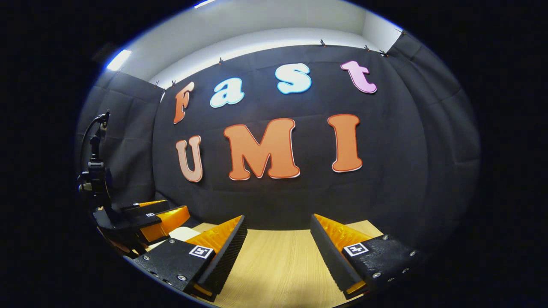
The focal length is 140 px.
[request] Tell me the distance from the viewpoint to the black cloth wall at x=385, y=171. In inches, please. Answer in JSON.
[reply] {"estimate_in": 22.1}
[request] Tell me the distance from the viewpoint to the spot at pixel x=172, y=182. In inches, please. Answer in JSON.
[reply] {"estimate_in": 31.9}
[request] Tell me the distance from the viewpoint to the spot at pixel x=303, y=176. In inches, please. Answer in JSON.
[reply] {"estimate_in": 25.6}
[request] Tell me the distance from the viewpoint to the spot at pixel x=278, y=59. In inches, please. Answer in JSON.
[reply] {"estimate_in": 25.3}
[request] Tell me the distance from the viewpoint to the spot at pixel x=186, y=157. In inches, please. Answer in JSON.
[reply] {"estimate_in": 30.5}
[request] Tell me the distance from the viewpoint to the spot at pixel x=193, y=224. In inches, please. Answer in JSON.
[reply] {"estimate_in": 30.2}
